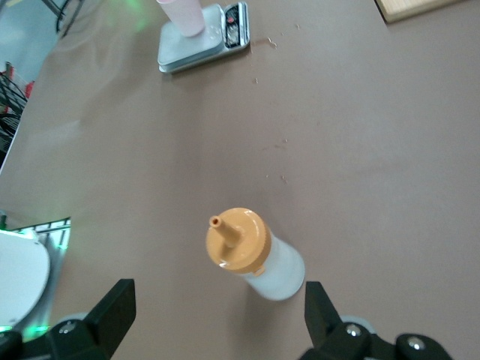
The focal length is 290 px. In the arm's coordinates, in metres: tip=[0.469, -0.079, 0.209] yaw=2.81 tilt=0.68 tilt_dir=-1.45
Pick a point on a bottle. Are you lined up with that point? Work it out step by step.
Bottle: at (242, 245)
Going straight down, the gripper lands at: (293, 310)
Error right in the picture ≈ -0.007 m
Error up in the picture ≈ 0.038 m
Picture right, in the arm's axes = (cos(yaw), sin(yaw)) = (cos(2.81), sin(2.81)) = (-0.946, 0.326)
Picture up, in the arm's axes = (-sin(yaw), cos(yaw)) = (-0.326, -0.946)
Move = error right × picture right + error up × picture up = -0.007 × (-0.946, 0.326) + 0.038 × (-0.326, -0.946) = (-0.006, -0.038) m
Goal = tip + move = (0.469, -0.079) + (-0.006, -0.038) = (0.463, -0.117) m
Length of the move = √((-0.006)² + (-0.038)²) = 0.038 m
Lined up (within 0.02 m)? 0.038 ≥ 0.02, so no
